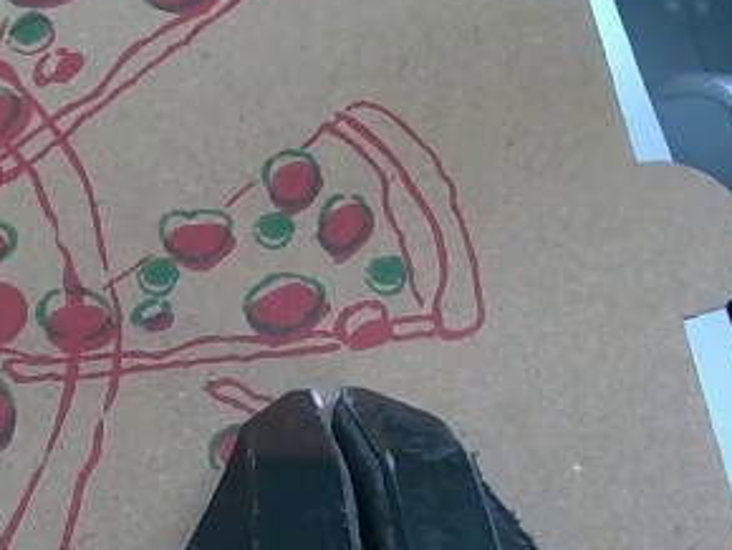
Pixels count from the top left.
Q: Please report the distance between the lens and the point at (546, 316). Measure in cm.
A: ~11.0 cm.
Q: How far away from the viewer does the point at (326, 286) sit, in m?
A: ~0.114 m.
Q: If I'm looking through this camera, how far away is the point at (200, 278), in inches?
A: ~4.5 in.
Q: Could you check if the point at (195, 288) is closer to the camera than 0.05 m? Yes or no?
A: No.
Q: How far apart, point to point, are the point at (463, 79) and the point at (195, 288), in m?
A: ~0.042 m.
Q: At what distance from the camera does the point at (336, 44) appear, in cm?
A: ~13.1 cm.
